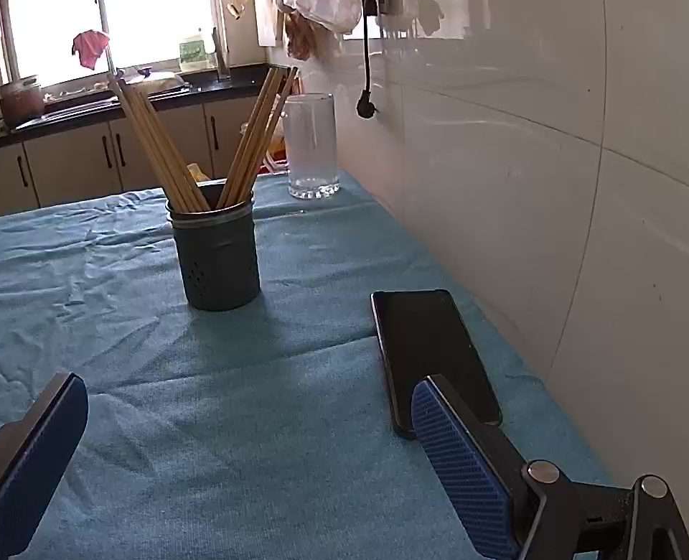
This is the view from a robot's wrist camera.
1. Say the depth of pixel (305, 107).
591 mm.
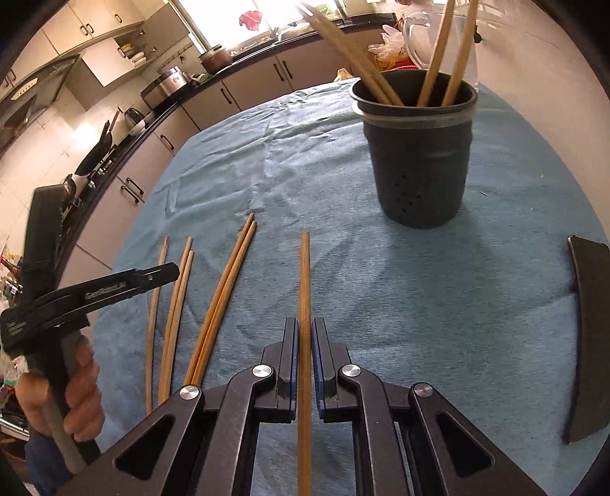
2. Say the depth of pixel (391, 115).
94 mm.
